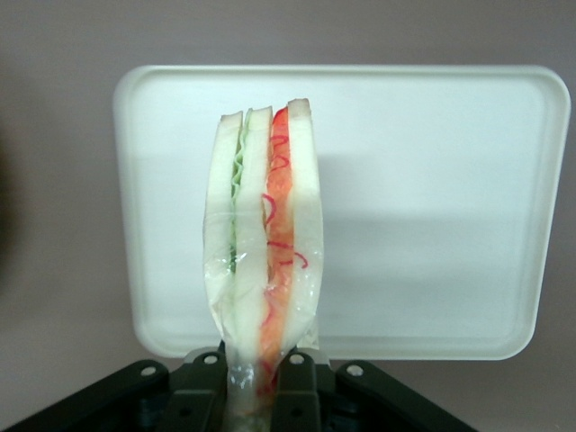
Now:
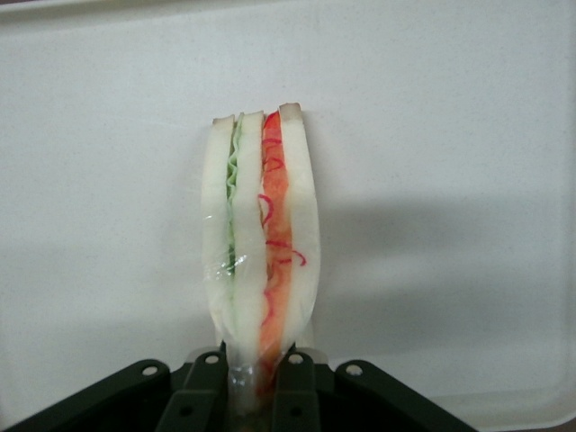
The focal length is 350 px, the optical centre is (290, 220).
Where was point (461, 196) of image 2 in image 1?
[464, 213]
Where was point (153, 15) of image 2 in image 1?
[293, 79]
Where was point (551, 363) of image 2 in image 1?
[505, 323]
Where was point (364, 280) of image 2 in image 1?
[397, 258]
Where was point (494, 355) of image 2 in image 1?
[472, 314]
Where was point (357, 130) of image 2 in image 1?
[407, 165]
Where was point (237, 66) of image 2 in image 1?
[339, 116]
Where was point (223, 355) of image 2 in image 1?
on the gripper
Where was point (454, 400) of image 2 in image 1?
[443, 341]
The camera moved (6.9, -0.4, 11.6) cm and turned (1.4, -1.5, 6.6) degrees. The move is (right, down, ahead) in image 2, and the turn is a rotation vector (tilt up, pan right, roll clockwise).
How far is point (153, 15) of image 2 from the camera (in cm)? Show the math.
Match in image 1: (293, 79)
Lens distortion: small
Corrected for the turn = (293, 79) rotated by (-1.4, 1.5, -6.6) degrees = (286, 89)
Shift in x = 286 − 153 = 133 px
Pixels from centre = 286 − 290 = -4 px
Depth = (focal length × move right − pixels from centre × move ahead) / shift = (350 × 6.9 − (-4) × 11.6) / 133 = (2415 − (-46.4)) / 133 = 2461.4 / 133 = 18.5 cm
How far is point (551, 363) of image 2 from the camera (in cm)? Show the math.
Match in image 1: (505, 323)
Lens distortion: small
Corrected for the turn = (505, 323) rotated by (-1.4, 1.5, -6.6) degrees = (531, 308)
Shift in y = 308 − 363 = -55 px
Pixels from centre = 308 − 220 = 88 px
Depth = (focal length × move down − pixels from centre × move ahead) / shift = (350 × (-0.4) − 88 × 11.6) / (-55) = (-140 − 1020.8) / (-55) = -1160.8 / (-55) = 21.1 cm
